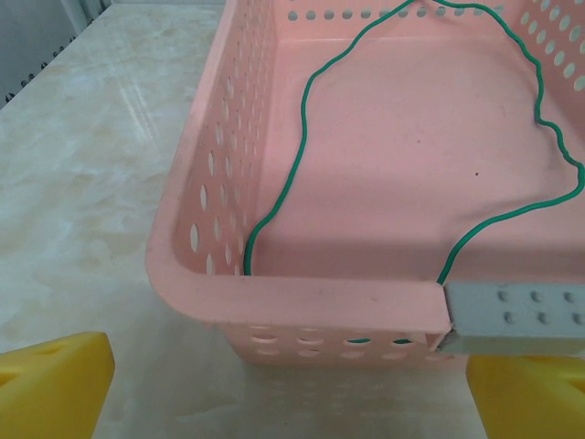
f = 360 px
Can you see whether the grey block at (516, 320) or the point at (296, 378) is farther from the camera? The point at (296, 378) sits farther back.
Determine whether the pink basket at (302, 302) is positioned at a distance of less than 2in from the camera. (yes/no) no
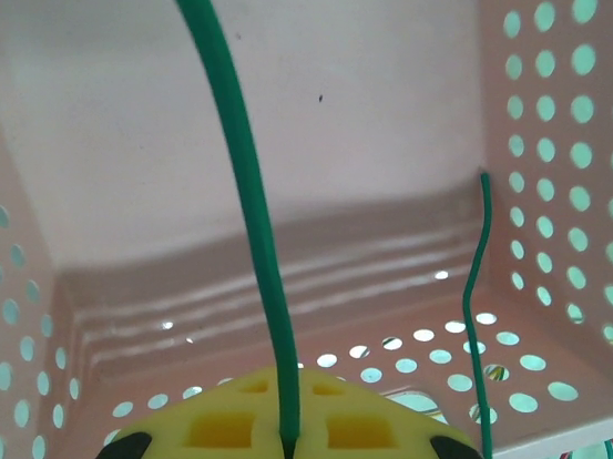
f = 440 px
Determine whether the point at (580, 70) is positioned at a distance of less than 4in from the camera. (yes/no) no
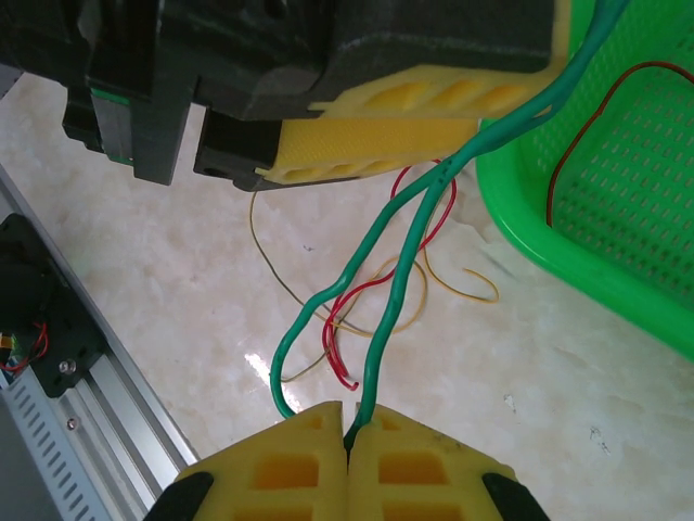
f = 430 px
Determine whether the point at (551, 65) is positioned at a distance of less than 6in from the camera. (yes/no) yes
